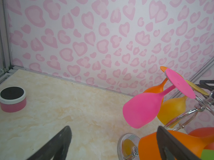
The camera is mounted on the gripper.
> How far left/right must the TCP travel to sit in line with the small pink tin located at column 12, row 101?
12.2 inches to the left
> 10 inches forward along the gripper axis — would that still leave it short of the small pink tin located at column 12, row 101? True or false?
false
